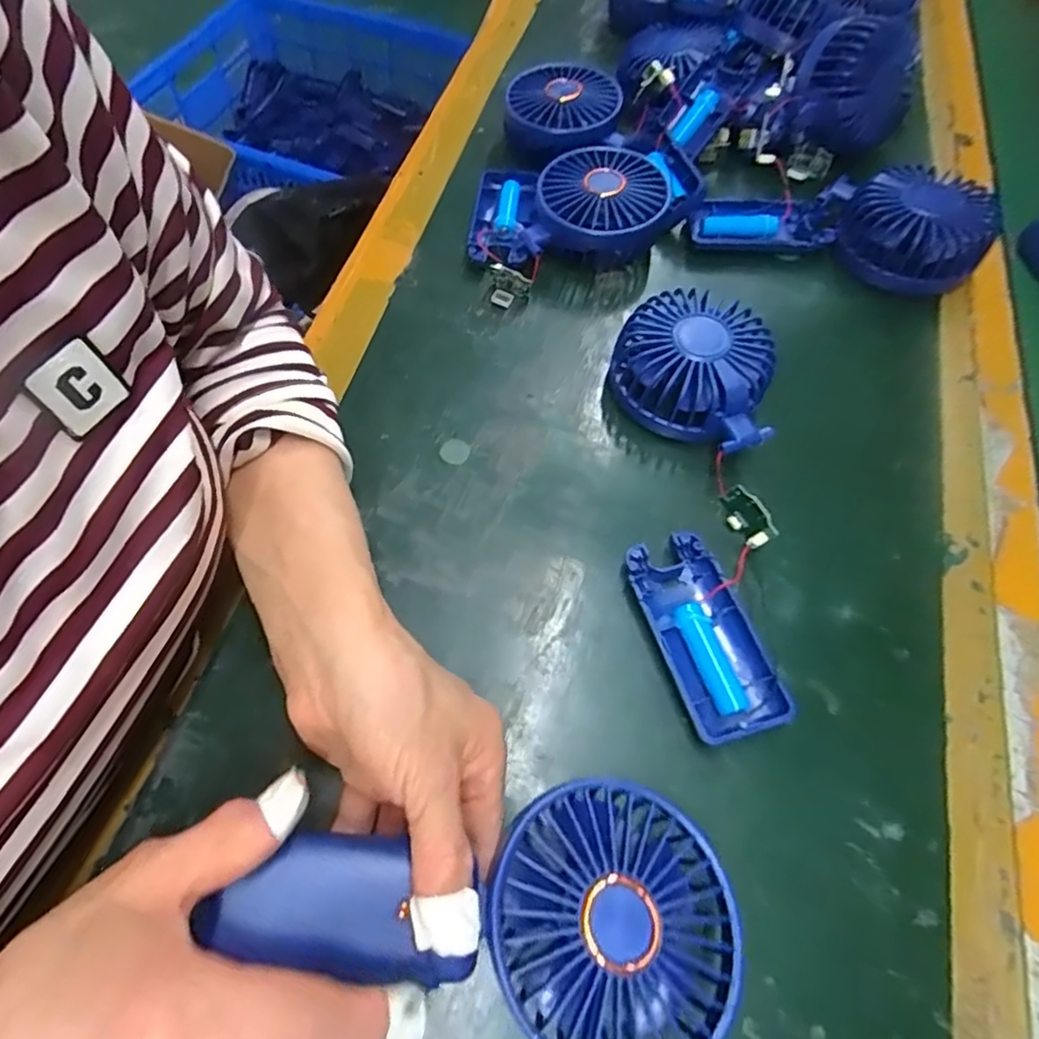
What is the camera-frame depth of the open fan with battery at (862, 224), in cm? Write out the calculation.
Edge pixels: (704, 200), (980, 262)
Physical span across the view ≈ 18.6 cm
Apparent span = √((980 - 704)² + (262 - 200)²) = 283 px
Focal length ≈ 630 px
Distance from the camera = focal length · physical span / apparent span = 630 · 18.6 / 283 = 41.4 cm
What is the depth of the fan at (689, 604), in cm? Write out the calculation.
Edge pixels: (686, 289), (710, 745)
Physical span across the view ≈ 23.6 cm
Apparent span = √((710 - 686)² + (745 - 289)²) = 457 px
Distance from the camera = focal length · physical span / apparent span = 630 · 23.6 / 457 = 32.5 cm
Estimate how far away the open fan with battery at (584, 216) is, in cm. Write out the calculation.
Edge pixels: (467, 258), (697, 172)
Physical span across the view ≈ 16.6 cm
Apparent span = √((697 - 467)² + (258 - 172)²) = 246 px
Distance from the camera = focal length · physical span / apparent span = 630 · 16.6 / 246 = 42.5 cm
